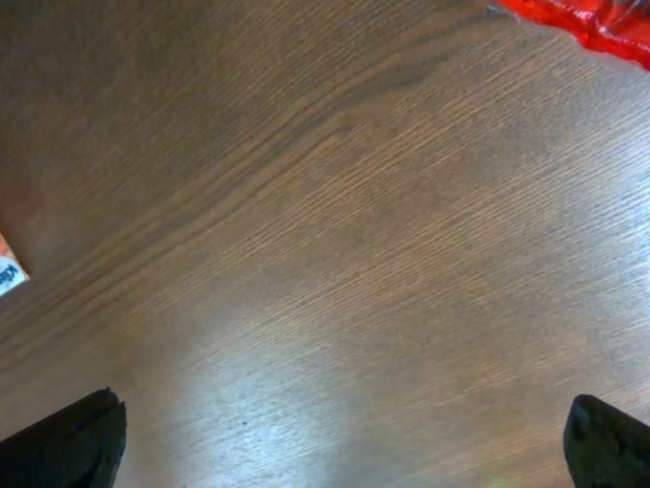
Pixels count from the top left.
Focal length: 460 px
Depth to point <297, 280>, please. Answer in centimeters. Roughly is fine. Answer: Its depth is about 29 centimeters.
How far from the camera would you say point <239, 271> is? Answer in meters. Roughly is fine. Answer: About 0.29 meters.
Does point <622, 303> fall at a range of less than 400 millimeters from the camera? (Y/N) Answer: Y
